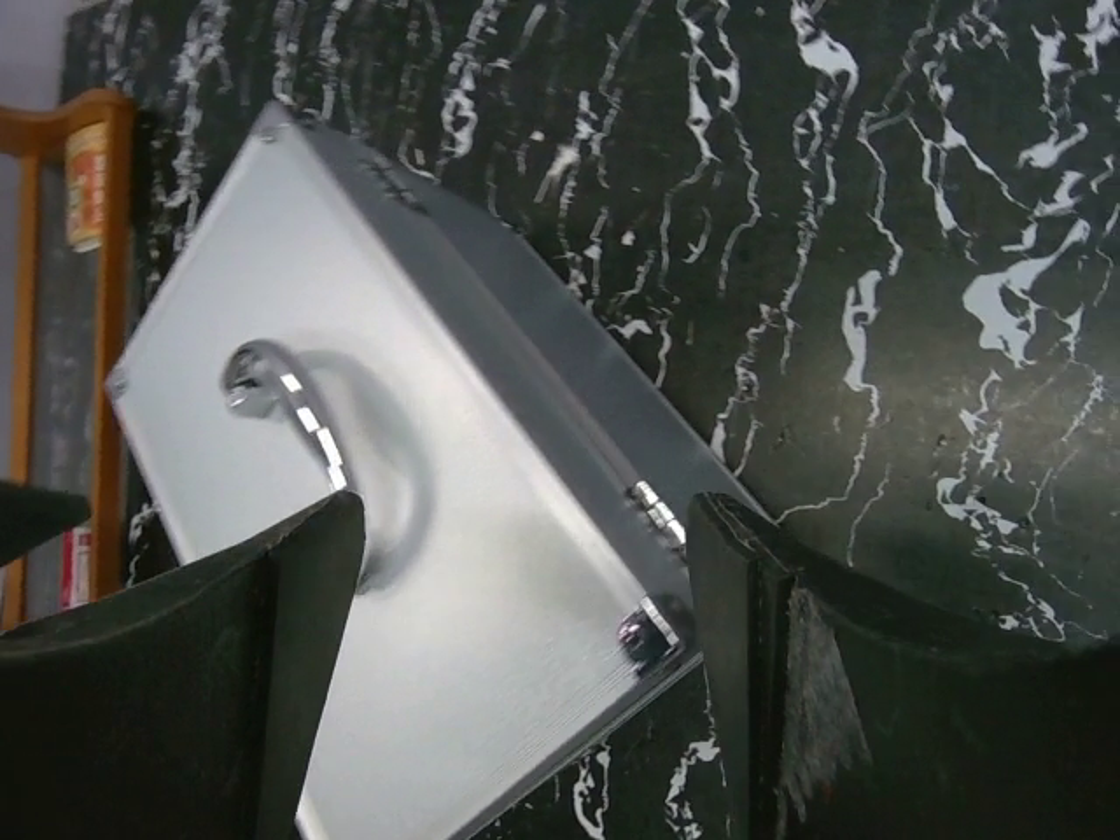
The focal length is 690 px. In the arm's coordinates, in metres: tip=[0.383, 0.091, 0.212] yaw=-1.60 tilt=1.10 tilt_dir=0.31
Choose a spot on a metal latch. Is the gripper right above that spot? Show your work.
Metal latch: pixel (662, 520)
Spot straight below the gripper: (638, 504)
Gap right in the picture ≈ 0.002 m
Gap up in the picture ≈ -0.005 m
Picture right, in the arm's axes = (cos(yaw), sin(yaw)) = (cos(-1.60), sin(-1.60)) = (-0.029, -1.000)
Picture up, in the arm's axes = (-sin(yaw), cos(yaw)) = (1.000, -0.029)
Move = gap right × picture right + gap up × picture up = 0.002 × (-0.029, -1.000) + (-0.005) × (1.000, -0.029) = (-0.005, -0.002) m
New position = tip + move = (0.383, 0.091) + (-0.005, -0.002) = (0.378, 0.089) m
Length of the move = √((-0.005)² + (-0.002)²) = 0.005 m
Lined up (within 0.02 m)? 0.005 < 0.02, so yes
